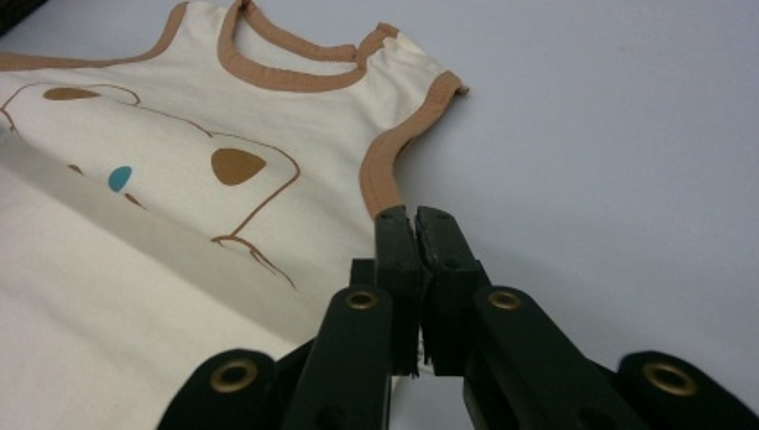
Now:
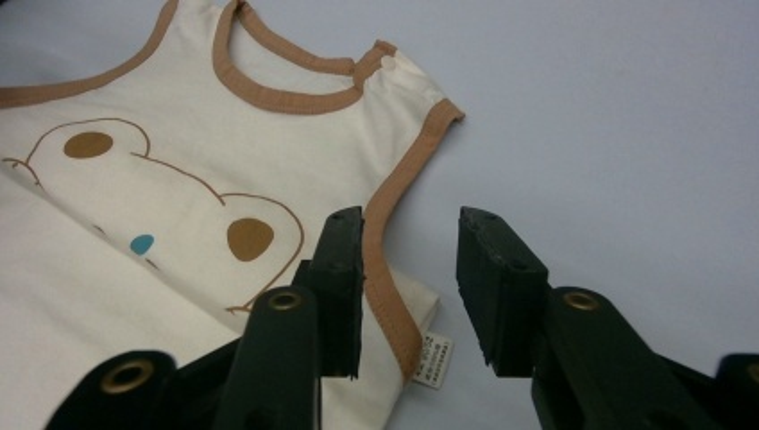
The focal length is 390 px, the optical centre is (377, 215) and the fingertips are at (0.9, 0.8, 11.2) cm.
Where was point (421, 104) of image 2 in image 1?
[425, 77]
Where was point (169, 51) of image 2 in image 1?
[178, 48]
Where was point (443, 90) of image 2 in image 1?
[446, 64]
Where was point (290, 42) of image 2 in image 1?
[294, 34]
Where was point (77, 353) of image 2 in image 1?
[75, 350]
